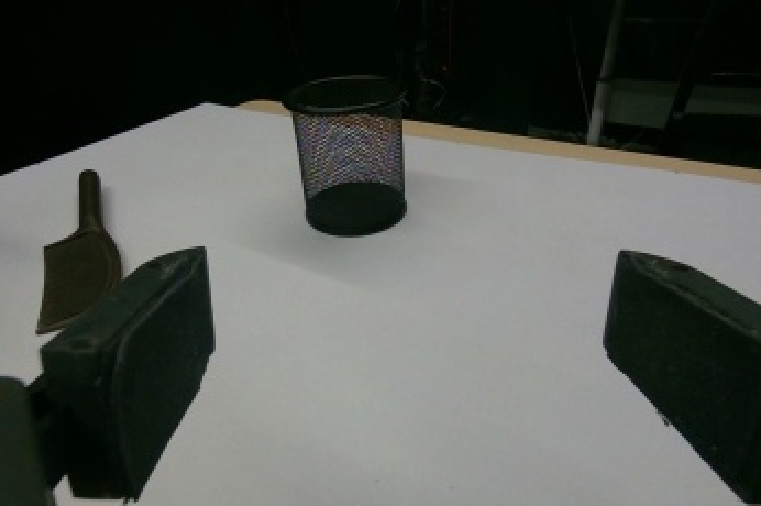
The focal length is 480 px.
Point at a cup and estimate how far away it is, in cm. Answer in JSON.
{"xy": [350, 157], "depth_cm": 32.8}
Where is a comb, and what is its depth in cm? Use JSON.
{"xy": [78, 267], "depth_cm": 34.2}
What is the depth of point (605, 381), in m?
0.232
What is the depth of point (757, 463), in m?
0.065
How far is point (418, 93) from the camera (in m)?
1.958
